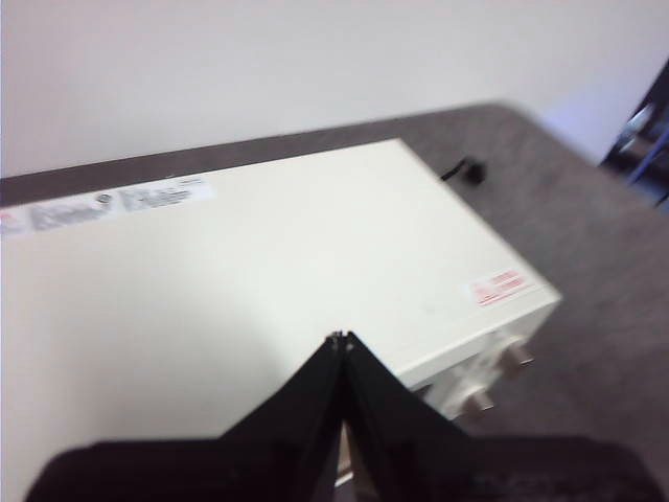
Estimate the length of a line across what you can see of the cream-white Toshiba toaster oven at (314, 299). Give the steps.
Actual size: about 33.0 cm
Endpoints: (8, 354), (526, 262)
Apparent size = sqrt((526 - 8)^2 + (354 - 262)^2) = 526 px
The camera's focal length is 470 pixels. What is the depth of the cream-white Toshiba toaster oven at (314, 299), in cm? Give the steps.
Distance from the camera = focal length * actual size / apparent size = 470 * 33.0 / 526 = 29.5 cm
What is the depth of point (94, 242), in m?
0.30
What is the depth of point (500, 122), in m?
0.95
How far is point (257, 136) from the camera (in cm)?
75.0
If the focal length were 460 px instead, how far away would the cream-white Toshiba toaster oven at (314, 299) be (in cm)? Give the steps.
Distance from the camera = focal length * actual size / apparent size = 460 * 33.0 / 526 = 28.9 cm
